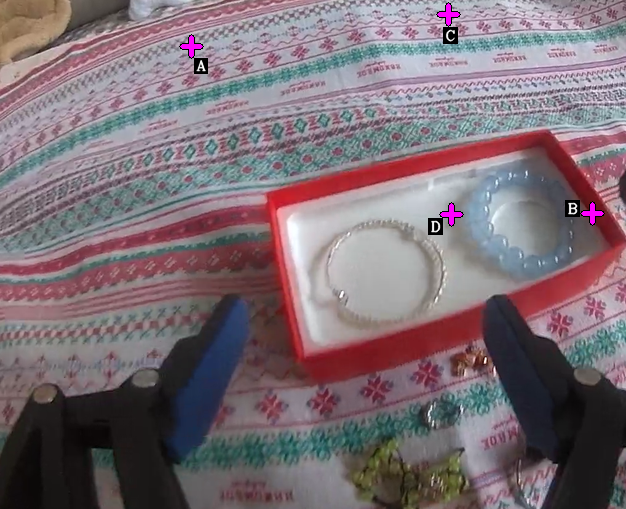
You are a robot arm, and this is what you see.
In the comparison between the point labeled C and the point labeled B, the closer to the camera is the point labeled B.
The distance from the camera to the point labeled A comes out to 14 in.
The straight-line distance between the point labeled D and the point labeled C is 11 in.
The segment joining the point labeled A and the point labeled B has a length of 15 in.
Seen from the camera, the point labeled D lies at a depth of 8 in.
